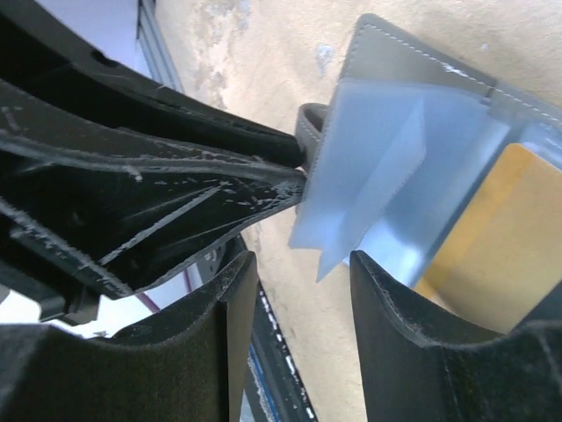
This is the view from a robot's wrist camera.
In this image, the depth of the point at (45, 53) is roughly 12 cm.
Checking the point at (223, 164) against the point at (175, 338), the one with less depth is the point at (175, 338).
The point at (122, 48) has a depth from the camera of 58 cm.
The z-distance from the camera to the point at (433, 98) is 11 cm.
